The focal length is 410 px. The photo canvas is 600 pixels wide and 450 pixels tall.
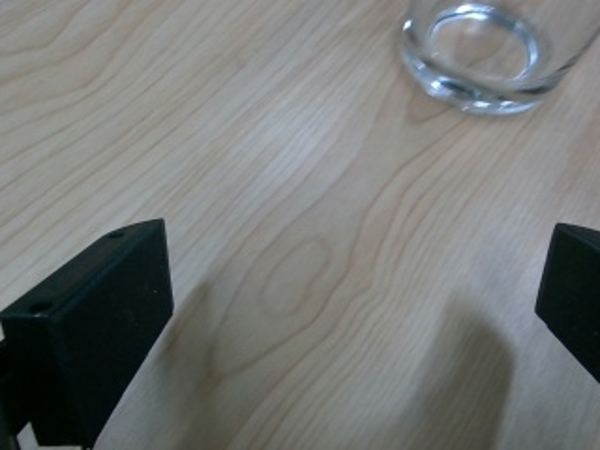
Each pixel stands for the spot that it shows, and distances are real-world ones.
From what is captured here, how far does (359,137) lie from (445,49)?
0.159ft

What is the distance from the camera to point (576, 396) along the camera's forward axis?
0.325 feet

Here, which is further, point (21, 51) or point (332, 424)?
point (21, 51)

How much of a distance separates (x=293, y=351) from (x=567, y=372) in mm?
71

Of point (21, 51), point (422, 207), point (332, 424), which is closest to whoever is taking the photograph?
point (332, 424)

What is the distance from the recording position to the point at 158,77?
141mm

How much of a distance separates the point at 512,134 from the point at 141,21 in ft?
0.46

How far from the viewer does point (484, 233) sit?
0.389 ft

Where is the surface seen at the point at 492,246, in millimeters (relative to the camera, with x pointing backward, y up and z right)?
(-117, -6, 56)

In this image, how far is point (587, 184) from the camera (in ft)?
0.42

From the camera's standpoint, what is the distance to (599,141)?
0.14 metres

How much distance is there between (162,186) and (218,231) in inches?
0.91

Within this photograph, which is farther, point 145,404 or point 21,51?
point 21,51

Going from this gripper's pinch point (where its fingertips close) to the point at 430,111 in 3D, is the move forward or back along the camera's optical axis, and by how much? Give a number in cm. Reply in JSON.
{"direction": "forward", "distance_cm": 2.5}

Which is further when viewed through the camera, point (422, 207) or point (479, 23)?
point (479, 23)

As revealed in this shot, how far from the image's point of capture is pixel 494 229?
0.392 ft

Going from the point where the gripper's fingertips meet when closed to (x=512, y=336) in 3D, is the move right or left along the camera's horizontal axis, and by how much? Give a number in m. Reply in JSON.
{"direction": "right", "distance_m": 0.042}

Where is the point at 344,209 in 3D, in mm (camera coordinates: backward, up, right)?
(-121, 5, 13)

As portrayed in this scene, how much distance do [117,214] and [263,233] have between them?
42mm

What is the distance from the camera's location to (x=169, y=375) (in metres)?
0.10

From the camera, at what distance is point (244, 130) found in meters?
0.13

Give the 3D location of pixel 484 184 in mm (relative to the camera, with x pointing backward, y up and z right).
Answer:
(-126, 13, 58)

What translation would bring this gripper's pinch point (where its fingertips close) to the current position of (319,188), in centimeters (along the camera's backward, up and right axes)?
(-1.1, 1.9, -0.8)

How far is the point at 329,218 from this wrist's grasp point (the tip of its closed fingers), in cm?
1.3

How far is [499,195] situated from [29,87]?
15.7 cm

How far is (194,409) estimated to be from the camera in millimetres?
97

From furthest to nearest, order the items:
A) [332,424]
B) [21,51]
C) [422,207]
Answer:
[21,51]
[422,207]
[332,424]
